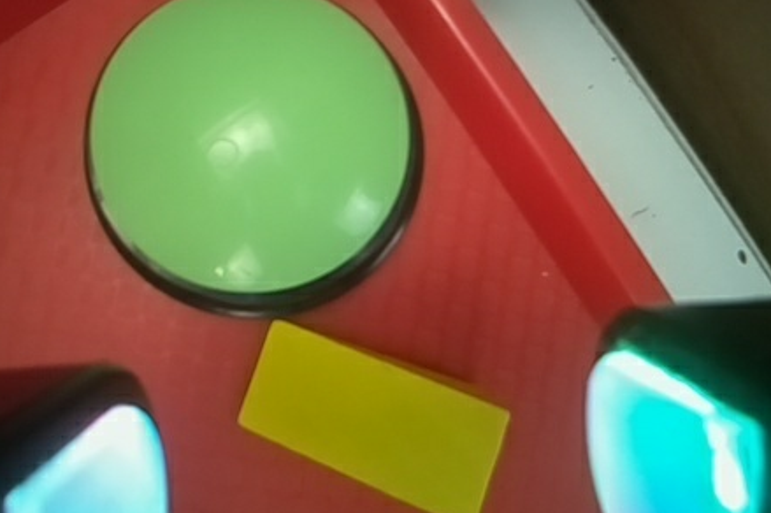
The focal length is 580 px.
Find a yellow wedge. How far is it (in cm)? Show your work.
Position in the image: (373, 422)
Opposite edges: (253, 372), (493, 471)
Apparent span = √((493 − 253)² + (471 − 372)²) = 260 px
Actual span ≈ 6.3 cm
Distance = focal length × actual span / apparent span = 580 × 6.3 / 260 = 14.1 cm
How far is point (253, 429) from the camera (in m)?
0.143
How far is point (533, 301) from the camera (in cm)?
16.5
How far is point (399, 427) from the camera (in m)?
0.138
